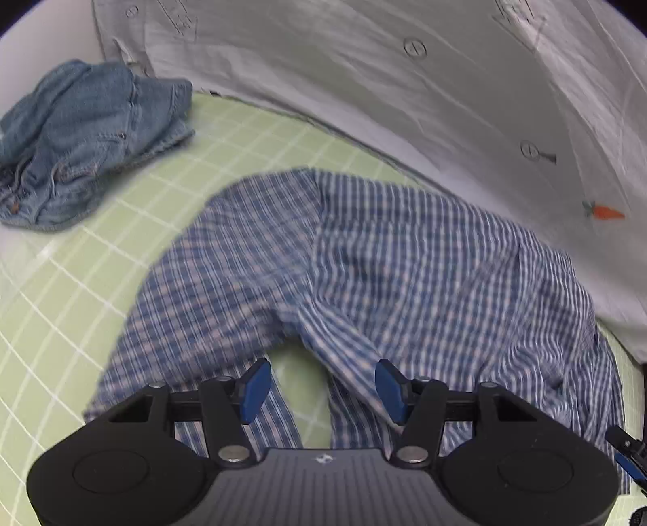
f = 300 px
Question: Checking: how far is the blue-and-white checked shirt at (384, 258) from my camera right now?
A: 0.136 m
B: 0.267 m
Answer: B

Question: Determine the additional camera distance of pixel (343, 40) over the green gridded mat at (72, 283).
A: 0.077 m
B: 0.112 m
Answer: A

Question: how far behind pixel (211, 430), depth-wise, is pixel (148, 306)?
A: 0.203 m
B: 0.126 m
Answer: B

